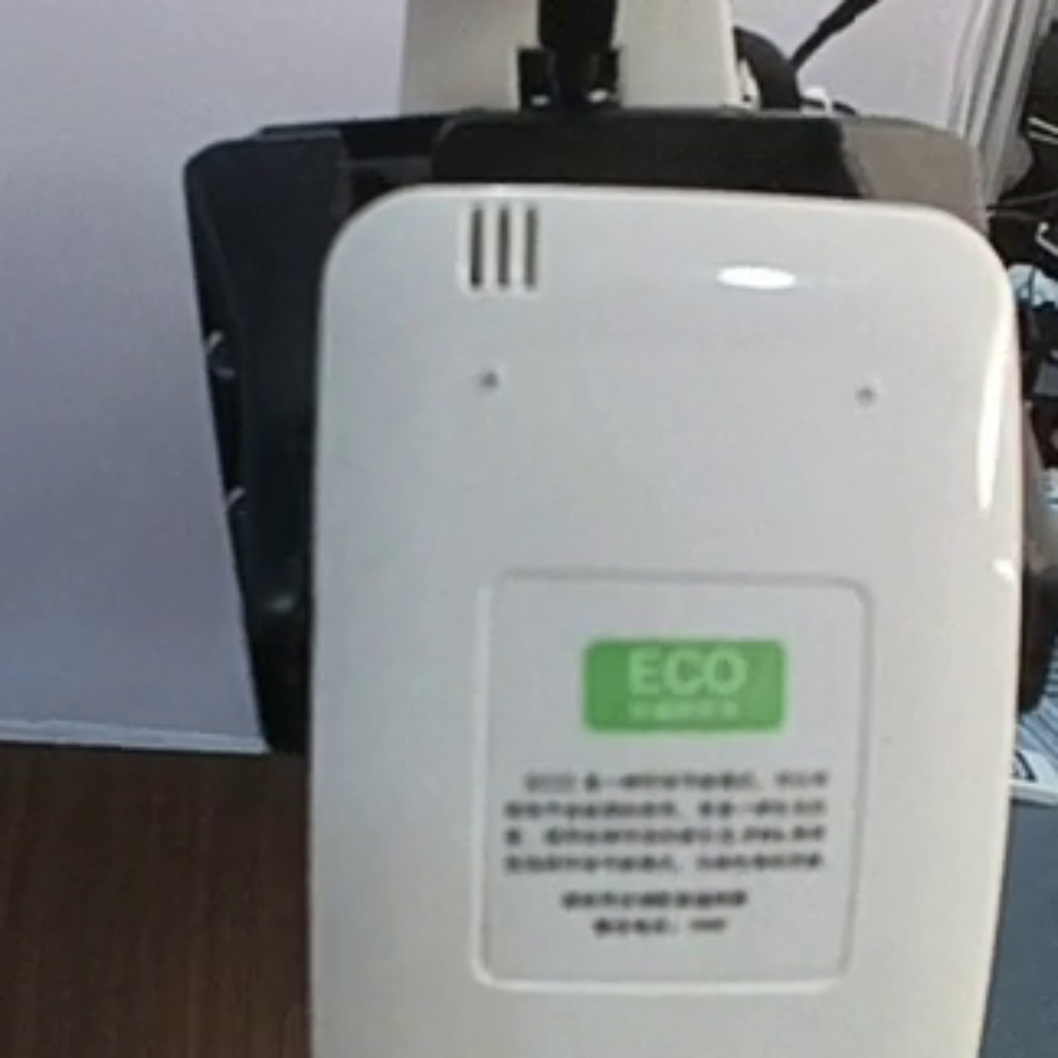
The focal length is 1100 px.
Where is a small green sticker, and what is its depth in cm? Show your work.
Location: (646, 686)
Edges: (587, 686), (784, 686)
Apparent span = 784 - 587 = 197 px
Physical span: about 1.4 cm
Depth = focal length * physical span / apparent span = 1100 * 1.4 / 197 = 7.8 cm
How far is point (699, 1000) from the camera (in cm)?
7.5
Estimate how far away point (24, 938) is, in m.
0.48
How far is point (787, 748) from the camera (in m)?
0.07
